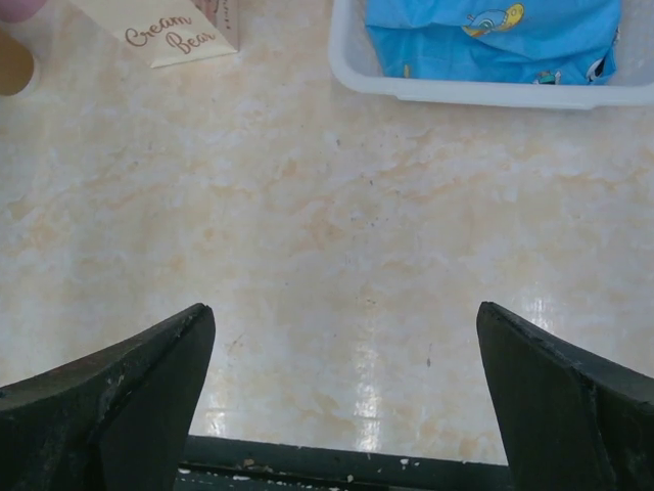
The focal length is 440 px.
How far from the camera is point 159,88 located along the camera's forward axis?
1.728 feet

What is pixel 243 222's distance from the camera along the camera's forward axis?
1.557ft

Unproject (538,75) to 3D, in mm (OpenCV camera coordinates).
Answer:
(188, -152, 380)

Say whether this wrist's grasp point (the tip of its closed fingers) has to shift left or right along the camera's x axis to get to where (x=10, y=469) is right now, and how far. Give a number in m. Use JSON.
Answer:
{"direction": "left", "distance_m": 0.050}

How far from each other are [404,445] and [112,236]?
0.387 m

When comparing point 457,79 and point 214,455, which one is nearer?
point 457,79

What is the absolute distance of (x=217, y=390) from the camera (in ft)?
1.505

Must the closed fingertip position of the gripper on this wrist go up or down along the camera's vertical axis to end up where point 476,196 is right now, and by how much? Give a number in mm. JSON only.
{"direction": "up", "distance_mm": 68}

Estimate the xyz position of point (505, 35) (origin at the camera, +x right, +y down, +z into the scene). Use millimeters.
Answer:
(149, -175, 358)

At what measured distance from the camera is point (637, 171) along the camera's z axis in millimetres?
374

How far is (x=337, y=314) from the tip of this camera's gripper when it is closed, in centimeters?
28.9

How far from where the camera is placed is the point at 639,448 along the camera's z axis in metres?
0.063

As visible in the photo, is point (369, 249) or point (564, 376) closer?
point (564, 376)

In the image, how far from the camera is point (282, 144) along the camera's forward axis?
0.474 m

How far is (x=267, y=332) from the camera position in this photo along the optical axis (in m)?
0.452

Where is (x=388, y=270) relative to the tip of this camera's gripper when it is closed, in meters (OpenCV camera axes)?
(0.054, 0.003, 0.276)

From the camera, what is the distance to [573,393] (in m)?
0.082

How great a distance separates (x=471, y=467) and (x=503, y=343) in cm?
32.3

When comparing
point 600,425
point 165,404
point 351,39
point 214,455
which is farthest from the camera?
point 214,455

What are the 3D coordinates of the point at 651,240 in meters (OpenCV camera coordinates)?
(0.283, -0.004, 0.364)

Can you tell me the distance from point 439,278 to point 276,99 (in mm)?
258

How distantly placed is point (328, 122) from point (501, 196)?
19.0cm

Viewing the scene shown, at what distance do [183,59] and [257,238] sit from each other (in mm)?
231

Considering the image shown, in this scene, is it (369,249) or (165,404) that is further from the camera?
(369,249)

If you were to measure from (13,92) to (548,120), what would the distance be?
24.54 inches

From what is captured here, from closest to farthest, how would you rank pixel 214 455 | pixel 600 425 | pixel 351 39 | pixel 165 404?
pixel 600 425 < pixel 165 404 < pixel 351 39 < pixel 214 455

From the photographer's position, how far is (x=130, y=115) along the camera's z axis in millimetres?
533
